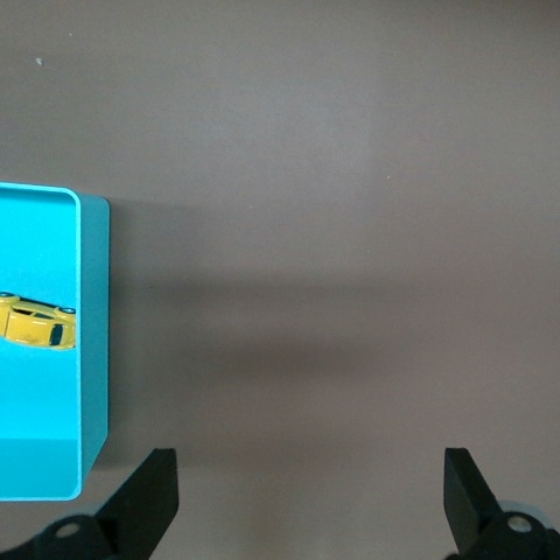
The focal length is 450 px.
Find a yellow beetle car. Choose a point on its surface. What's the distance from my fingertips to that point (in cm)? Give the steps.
Where the fingertips would meet: pixel (312, 456), depth ≈ 16.4 cm
Yellow beetle car: pixel (27, 321), depth ≈ 49.2 cm
Forward = object depth - fingertip depth = 49.2 - 16.4 = 32.8 cm
Right of the fingertips ≈ -33.4 cm
Down from the fingertips ≈ -2.2 cm
Distance = sqrt(forward^2 + right^2 + down^2) = sqrt(32.8^2 + (-33.4)^2 + (-2.2)^2) = 46.9 cm
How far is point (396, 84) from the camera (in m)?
0.523
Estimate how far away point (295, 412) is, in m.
0.592
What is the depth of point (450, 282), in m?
0.582
